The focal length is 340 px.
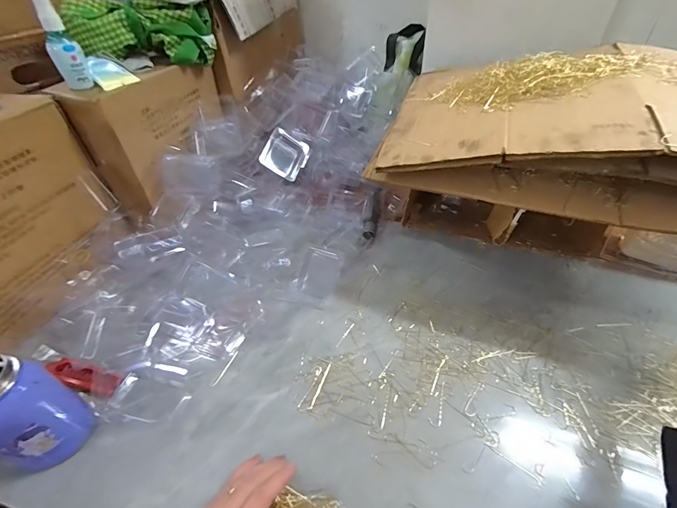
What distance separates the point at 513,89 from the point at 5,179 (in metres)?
0.730

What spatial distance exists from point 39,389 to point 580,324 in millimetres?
701

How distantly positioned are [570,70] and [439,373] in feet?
1.627

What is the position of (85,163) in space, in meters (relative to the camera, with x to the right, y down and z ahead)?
(-0.401, -0.144, 0.578)

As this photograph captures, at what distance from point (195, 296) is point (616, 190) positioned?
613 millimetres

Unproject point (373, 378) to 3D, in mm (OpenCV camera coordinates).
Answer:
(50, 170, 468)

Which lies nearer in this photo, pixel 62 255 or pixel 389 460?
pixel 389 460

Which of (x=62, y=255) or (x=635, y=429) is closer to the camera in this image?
(x=635, y=429)

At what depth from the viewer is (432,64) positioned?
2.487 ft

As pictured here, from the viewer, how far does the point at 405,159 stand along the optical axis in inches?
18.80

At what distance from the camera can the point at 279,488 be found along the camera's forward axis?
0.348m

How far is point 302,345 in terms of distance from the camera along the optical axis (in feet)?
1.685

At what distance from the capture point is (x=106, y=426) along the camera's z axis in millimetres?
438

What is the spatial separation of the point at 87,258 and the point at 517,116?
0.704 metres

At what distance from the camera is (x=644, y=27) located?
69.7 cm

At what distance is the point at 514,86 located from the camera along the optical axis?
508 millimetres

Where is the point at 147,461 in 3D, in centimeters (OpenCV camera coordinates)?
(-21.6, 23.7, 41.1)

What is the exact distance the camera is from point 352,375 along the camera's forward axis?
1.554 feet

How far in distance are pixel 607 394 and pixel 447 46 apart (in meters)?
0.717

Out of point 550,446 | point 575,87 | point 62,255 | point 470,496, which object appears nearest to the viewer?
point 470,496

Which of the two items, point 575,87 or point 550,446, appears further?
point 575,87

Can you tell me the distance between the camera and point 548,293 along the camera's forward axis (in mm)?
554

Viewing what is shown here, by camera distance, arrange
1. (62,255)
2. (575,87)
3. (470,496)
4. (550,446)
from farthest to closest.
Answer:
1. (62,255)
2. (575,87)
3. (550,446)
4. (470,496)
